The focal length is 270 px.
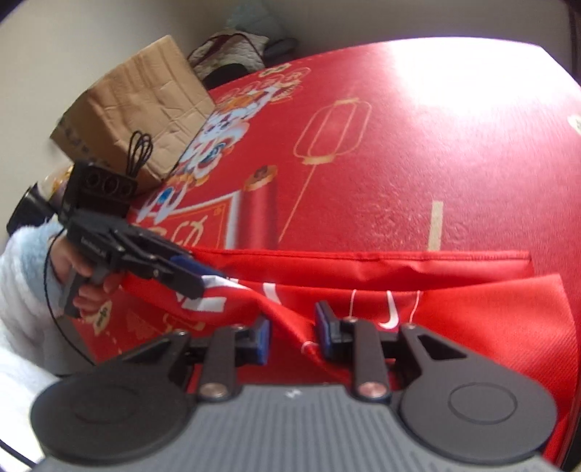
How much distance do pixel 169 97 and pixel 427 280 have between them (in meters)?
0.574

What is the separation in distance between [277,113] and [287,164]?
16.6cm

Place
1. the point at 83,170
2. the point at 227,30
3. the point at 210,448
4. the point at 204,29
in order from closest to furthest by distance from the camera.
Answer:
the point at 210,448 < the point at 83,170 < the point at 227,30 < the point at 204,29

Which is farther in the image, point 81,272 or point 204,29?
point 204,29

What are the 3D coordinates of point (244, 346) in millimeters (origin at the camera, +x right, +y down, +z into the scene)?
(-18, 37, 96)

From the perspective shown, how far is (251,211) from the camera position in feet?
0.956

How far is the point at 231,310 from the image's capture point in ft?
0.613

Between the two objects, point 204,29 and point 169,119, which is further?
point 204,29

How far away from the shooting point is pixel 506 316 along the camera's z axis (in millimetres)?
128

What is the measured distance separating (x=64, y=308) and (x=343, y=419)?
0.324 metres

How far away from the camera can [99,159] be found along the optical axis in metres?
0.393

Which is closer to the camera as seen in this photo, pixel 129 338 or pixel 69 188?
pixel 69 188

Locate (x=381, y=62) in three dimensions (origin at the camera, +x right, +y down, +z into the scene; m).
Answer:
(0.165, -0.347, 0.397)

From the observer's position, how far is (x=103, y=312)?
0.323 metres

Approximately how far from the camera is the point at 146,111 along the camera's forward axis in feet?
1.362

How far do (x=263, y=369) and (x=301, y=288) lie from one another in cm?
6.8

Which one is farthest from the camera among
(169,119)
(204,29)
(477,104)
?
(204,29)

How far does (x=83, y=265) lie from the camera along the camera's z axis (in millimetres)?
219

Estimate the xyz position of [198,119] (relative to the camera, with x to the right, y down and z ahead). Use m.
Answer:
(-0.213, -0.294, 0.540)

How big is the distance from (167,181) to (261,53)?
0.928 m

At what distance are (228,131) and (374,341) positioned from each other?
47.9 centimetres

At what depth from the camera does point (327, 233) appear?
0.231 meters

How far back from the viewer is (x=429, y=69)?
1.061 feet
